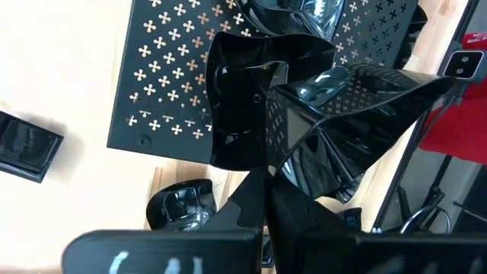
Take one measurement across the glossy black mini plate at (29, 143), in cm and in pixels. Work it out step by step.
Actual span ≈ 5.7 cm
Edges: (11, 173), (32, 124)
Span in pixels = √((32 − 11)² + (173 − 124)²) = 53 px
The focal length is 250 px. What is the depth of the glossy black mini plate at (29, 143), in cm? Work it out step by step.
Distance = focal length × actual span / span in pixels = 250 × 5.7 / 53 = 26.9 cm
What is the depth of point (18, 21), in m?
0.249
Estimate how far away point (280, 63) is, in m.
0.169
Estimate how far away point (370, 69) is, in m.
0.112
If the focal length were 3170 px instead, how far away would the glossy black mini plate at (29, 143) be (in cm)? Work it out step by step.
Distance = focal length × actual span / span in pixels = 3170 × 5.7 / 53 = 340.9 cm
